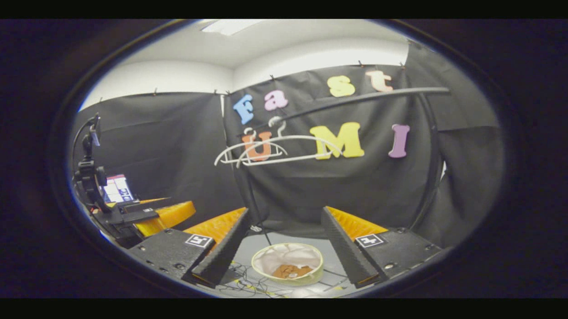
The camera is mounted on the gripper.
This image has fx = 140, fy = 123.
true distance pixel (243, 200) to pixel (372, 113): 127 cm
true distance pixel (293, 142) to pixel (211, 107): 81 cm
true distance pixel (203, 134) to pixel (361, 168): 126 cm
pixel (276, 107) camera depth: 99 cm
pixel (211, 107) minus pixel (361, 168) depth: 22 cm
pixel (372, 113) vs pixel (243, 200) closest: Pixel (372, 113)
sensor-to-pixel (293, 142) distance: 101 cm
pixel (203, 134) depth from viewpoint: 103 cm
